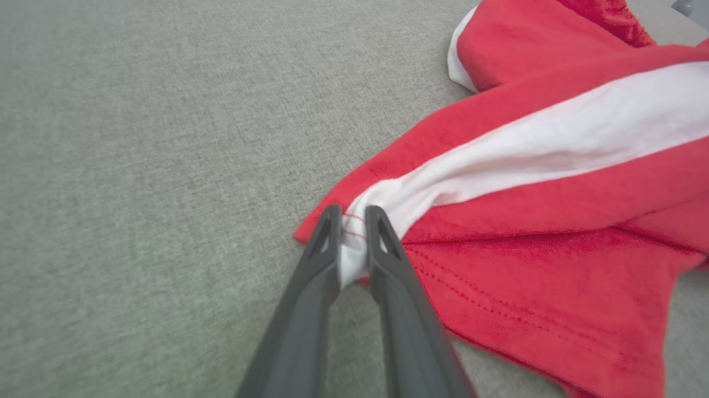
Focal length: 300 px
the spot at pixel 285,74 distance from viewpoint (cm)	15.5
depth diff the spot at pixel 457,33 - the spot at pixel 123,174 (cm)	6.1
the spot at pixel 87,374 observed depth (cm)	8.3
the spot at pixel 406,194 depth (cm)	10.6
